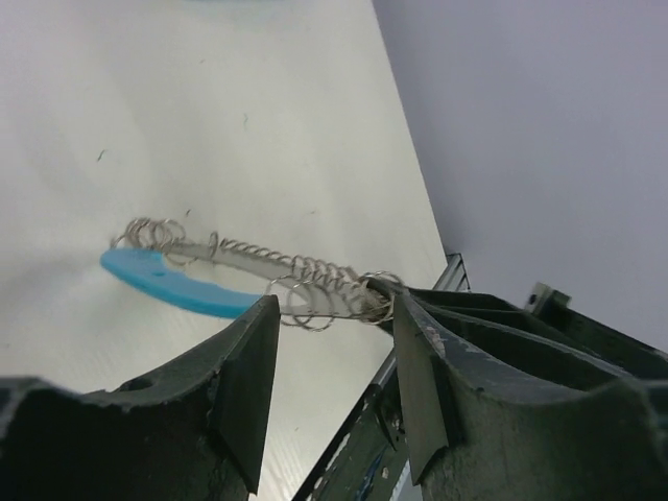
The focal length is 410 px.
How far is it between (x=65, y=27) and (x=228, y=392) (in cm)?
26.7

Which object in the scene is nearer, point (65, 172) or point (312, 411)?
point (65, 172)

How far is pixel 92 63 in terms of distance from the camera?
250 mm

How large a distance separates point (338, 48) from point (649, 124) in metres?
0.436

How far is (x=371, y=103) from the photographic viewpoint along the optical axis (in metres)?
0.557

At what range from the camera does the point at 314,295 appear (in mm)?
195

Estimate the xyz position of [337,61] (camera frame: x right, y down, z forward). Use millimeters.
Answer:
(-4, -232, 498)

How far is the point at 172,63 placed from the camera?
0.300 m

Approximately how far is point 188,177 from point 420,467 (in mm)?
260

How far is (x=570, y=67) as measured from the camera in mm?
572

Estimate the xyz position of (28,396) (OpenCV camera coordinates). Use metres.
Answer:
(-0.027, 0.012, 0.034)

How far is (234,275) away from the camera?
321 mm

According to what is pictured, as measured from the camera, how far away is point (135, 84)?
27.3cm

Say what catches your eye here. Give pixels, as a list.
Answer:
- keyring (313, 280)

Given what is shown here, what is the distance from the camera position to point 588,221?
2.108 feet

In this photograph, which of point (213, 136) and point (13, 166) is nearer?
point (13, 166)

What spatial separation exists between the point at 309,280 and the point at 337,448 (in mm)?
268

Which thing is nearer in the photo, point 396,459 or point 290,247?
point 290,247
